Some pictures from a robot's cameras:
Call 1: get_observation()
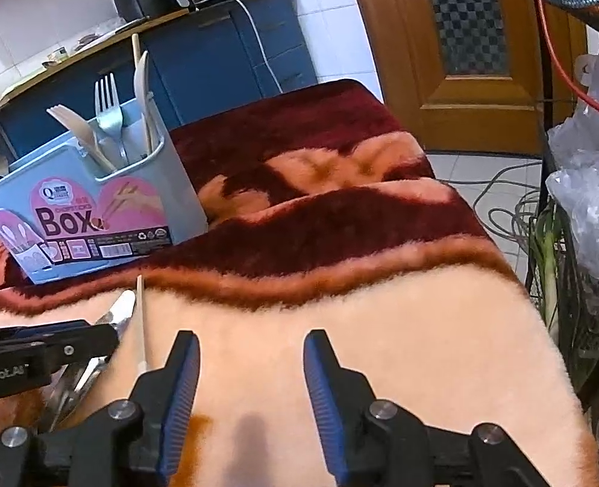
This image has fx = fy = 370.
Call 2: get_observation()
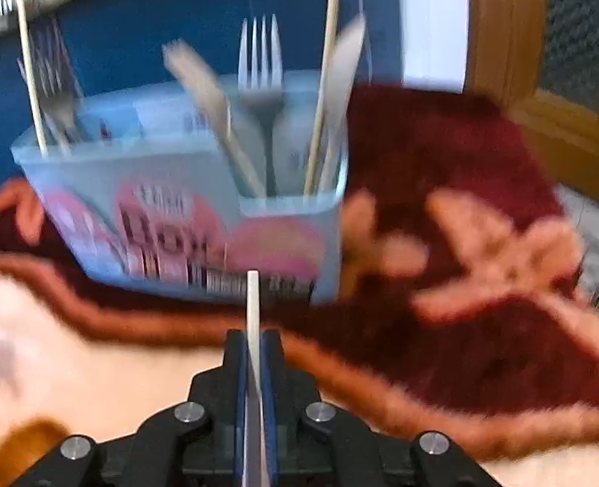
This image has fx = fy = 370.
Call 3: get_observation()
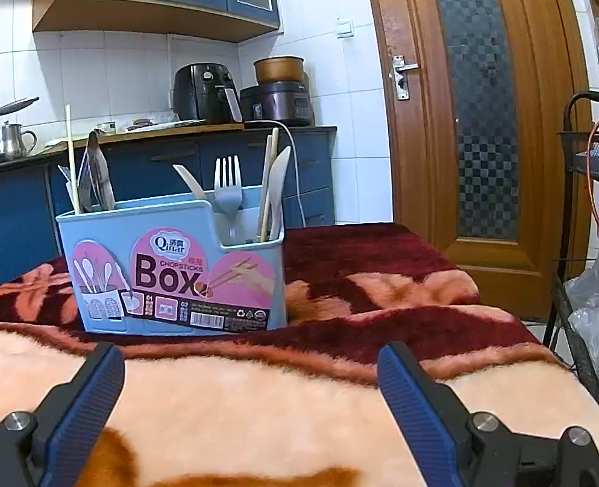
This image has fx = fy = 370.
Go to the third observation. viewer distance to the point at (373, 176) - 1.602 m
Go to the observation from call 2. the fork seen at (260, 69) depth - 0.186 m
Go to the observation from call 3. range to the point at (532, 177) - 1.185 m
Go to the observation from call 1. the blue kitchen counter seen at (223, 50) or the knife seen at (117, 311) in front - the knife
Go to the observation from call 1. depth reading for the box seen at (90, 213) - 0.243 m
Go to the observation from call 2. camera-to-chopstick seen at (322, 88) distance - 0.168 m
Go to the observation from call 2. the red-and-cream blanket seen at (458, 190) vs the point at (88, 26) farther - the point at (88, 26)
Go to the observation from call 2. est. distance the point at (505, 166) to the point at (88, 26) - 0.739 m
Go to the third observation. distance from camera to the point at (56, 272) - 0.442 m
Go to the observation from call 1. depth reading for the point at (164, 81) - 0.945 m
